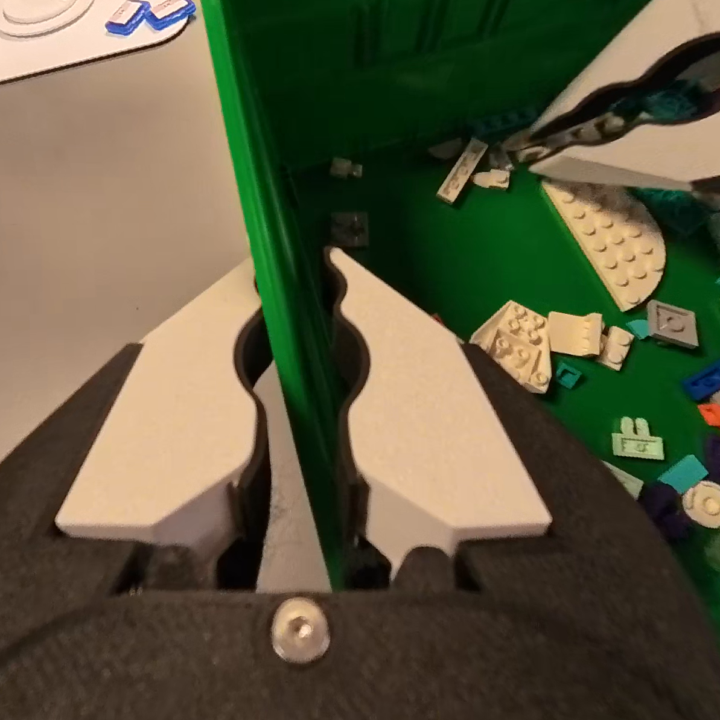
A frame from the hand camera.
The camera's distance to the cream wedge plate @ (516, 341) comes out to 8.0 in.
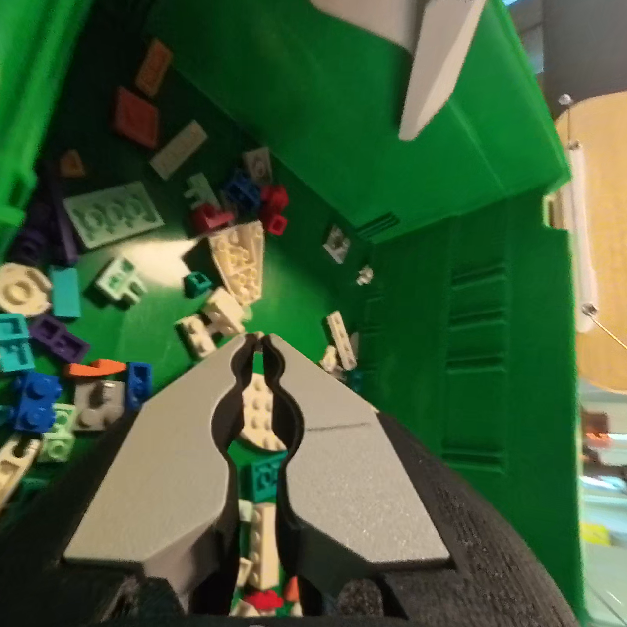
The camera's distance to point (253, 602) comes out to 5.6 in.
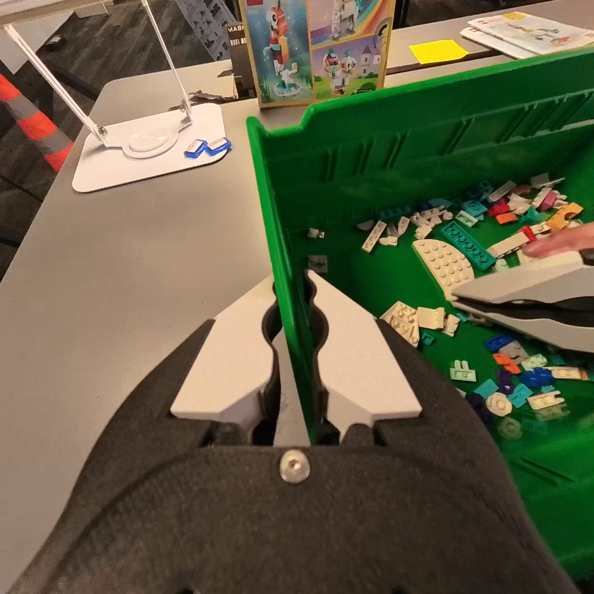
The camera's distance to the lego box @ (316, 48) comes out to 13.3 in.
